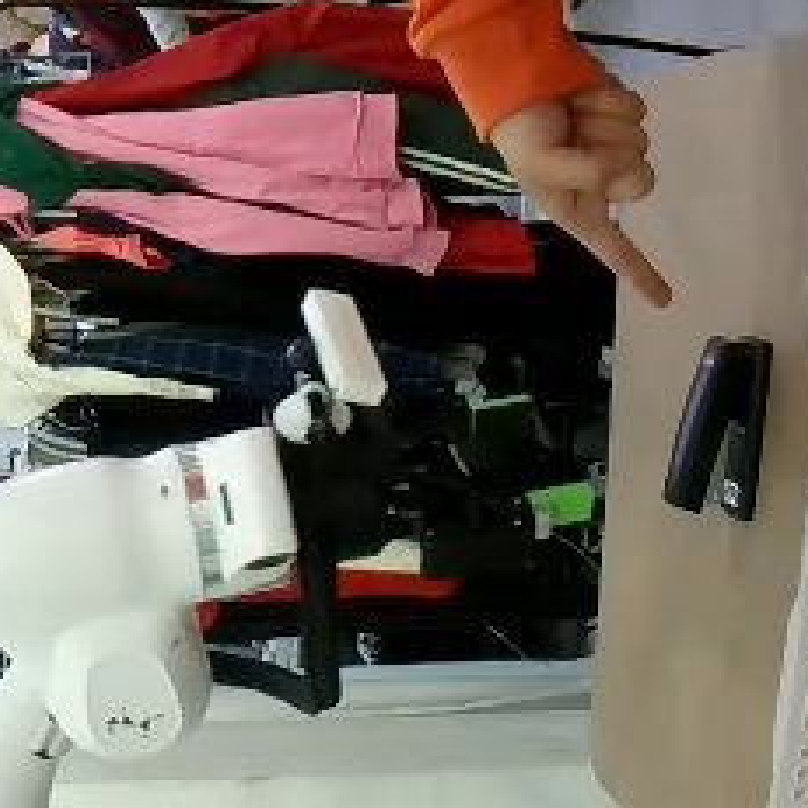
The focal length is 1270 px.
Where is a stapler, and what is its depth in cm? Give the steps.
Pixel: (718, 428)
Edges: (679, 420), (763, 430)
Size in pixels = √((763 − 679)² + (430 − 420)²) = 85 px
Real size ≈ 5.5 cm
Depth = focal length × real size ÷ size in pixels = 1270 × 5.5 ÷ 85 = 82.2 cm
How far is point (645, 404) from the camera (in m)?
0.95
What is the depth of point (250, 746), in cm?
214.5
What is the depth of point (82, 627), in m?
0.67
